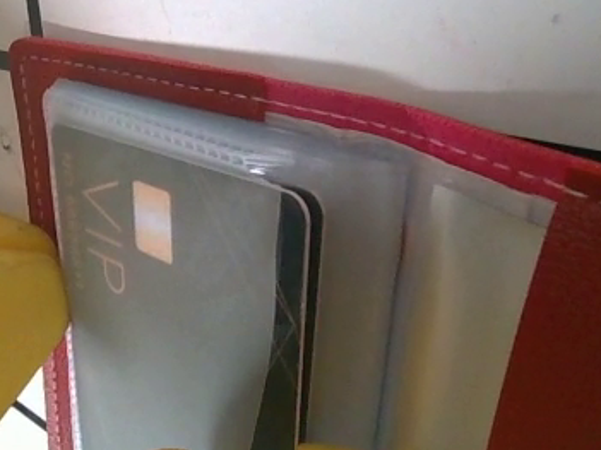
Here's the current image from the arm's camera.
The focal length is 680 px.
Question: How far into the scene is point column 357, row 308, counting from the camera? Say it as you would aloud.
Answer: Eight centimetres.

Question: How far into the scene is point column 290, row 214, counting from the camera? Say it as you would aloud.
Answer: Eight centimetres.

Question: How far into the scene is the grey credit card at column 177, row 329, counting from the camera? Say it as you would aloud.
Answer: Ten centimetres.

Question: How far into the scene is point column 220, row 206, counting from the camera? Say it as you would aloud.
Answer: Eight centimetres.

